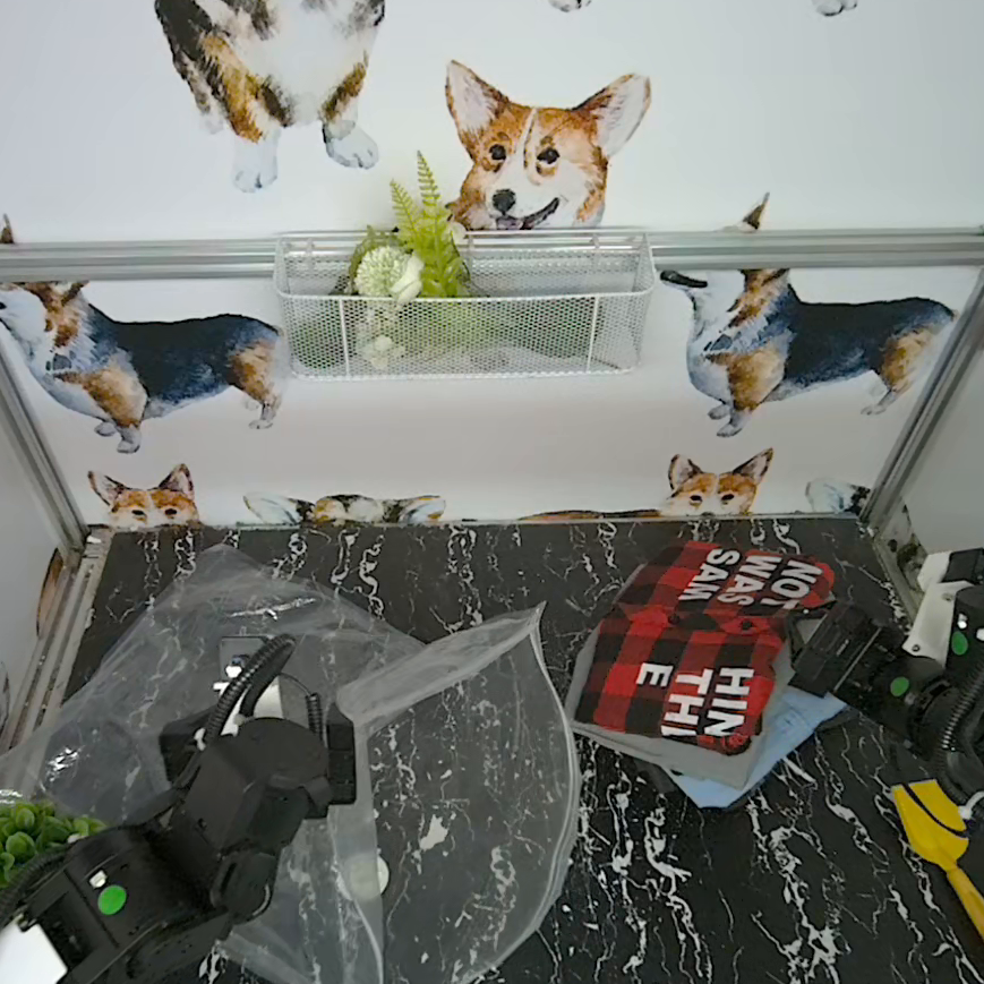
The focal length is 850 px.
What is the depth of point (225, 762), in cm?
47.5
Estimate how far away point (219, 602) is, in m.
1.151
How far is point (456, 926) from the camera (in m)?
0.875
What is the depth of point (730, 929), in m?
0.871
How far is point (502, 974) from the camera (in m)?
0.844
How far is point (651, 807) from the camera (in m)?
0.958
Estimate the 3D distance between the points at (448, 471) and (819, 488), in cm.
55.2
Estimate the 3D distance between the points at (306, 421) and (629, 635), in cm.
52.4
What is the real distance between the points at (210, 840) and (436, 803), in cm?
50.5
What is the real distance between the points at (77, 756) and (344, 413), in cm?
54.4
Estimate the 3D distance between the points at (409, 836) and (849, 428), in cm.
81.0
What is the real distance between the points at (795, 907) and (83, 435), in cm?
104.5
